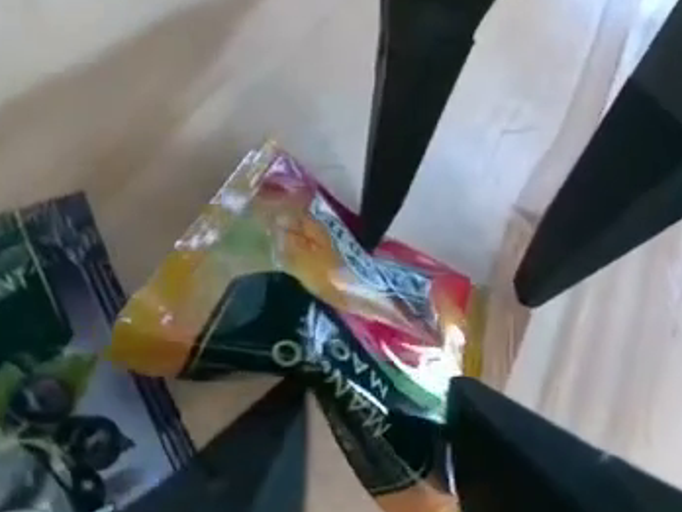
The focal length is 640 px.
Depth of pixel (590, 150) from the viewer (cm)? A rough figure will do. 15
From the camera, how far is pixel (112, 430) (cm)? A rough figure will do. 10
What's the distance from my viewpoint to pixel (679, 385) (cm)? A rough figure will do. 17
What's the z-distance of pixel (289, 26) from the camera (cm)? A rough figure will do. 17
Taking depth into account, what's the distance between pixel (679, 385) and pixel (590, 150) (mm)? 71
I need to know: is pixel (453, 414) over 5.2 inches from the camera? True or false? false
